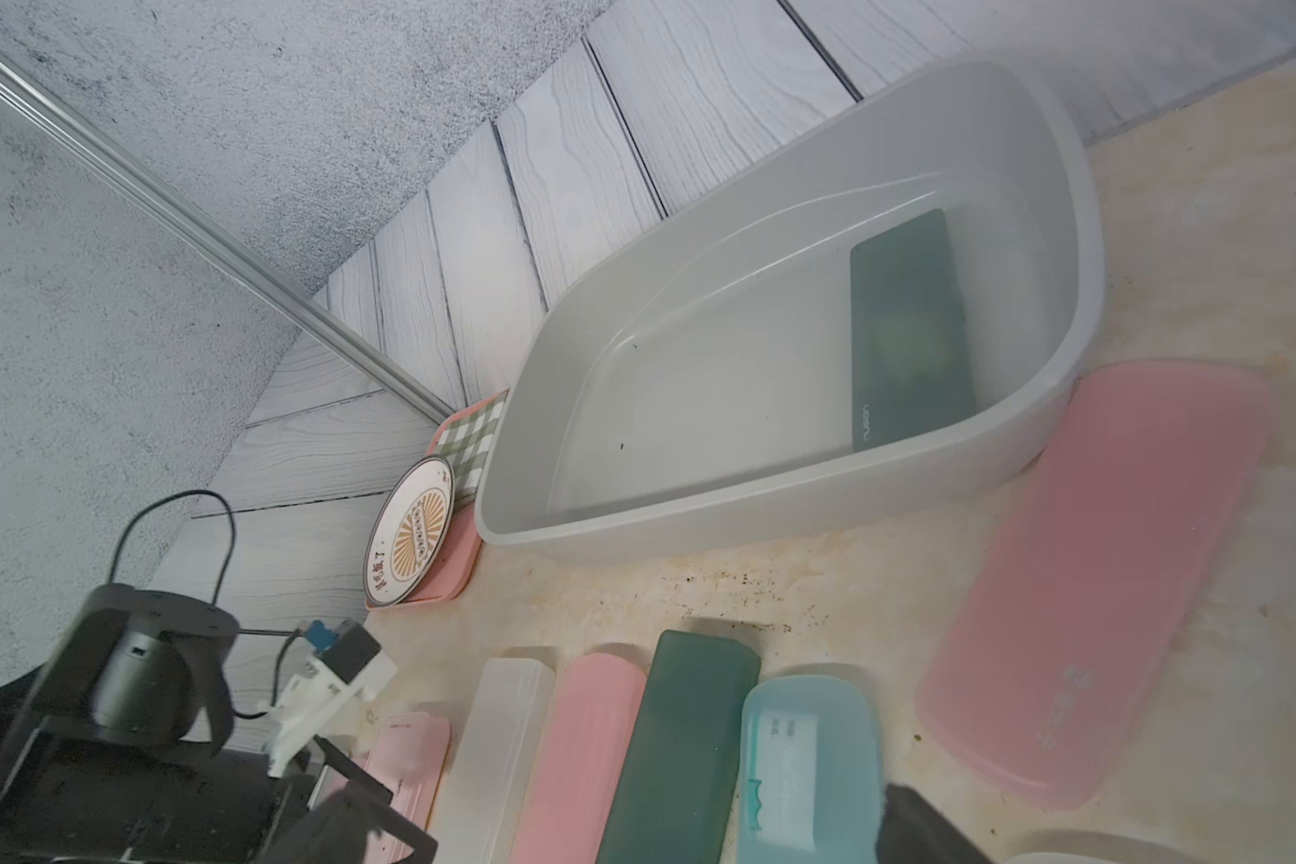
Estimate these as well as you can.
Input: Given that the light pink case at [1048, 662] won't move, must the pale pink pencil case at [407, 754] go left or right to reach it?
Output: right
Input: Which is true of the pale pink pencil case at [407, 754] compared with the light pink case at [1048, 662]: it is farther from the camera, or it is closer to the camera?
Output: farther
